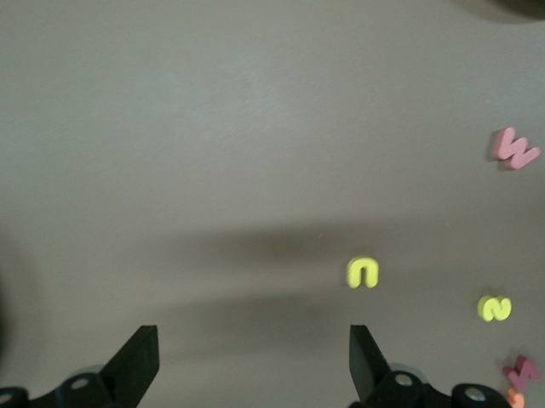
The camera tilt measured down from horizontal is 84°.
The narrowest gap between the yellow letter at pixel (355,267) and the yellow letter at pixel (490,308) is 3.6 inches.
